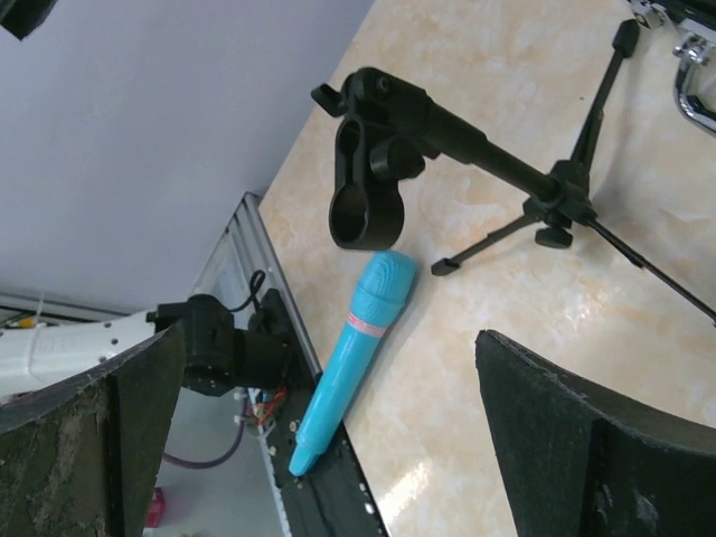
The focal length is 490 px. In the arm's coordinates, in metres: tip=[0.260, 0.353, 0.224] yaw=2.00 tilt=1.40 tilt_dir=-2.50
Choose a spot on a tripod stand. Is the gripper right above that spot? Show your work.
Tripod stand: pixel (399, 129)
Spot straight below the gripper: (621, 406)
Offset right in the image ≈ 0.002 m
Offset up in the image ≈ 0.101 m
Image right, in the arm's axes = (cos(yaw), sin(yaw)) = (cos(2.00), sin(2.00)) = (-0.416, 0.909)
Image up, in the arm's axes = (-sin(yaw), cos(yaw)) = (-0.909, -0.416)
Move = offset right * image right + offset up * image up = 0.002 * (-0.416, 0.909) + 0.101 * (-0.909, -0.416) = (-0.093, -0.040) m
Target = tip + move = (0.260, 0.353) + (-0.093, -0.040) = (0.167, 0.313) m
Distance to move = sqrt((-0.093)^2 + (-0.040)^2) = 0.101 m
Lined up (within 0.02 m)? 0.101 >= 0.02, so no
